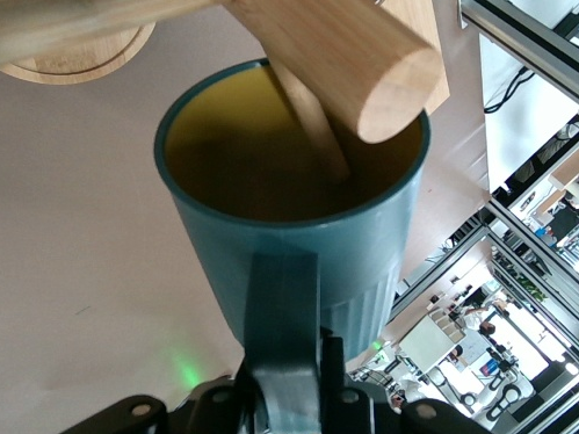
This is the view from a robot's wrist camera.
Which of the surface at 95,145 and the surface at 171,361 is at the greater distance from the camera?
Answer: the surface at 171,361
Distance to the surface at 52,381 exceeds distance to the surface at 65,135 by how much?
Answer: 29.4 cm
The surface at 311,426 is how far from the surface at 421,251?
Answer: 156.3 cm
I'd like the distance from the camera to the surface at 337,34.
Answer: 9.1 cm
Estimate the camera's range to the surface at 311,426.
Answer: 13.0 cm
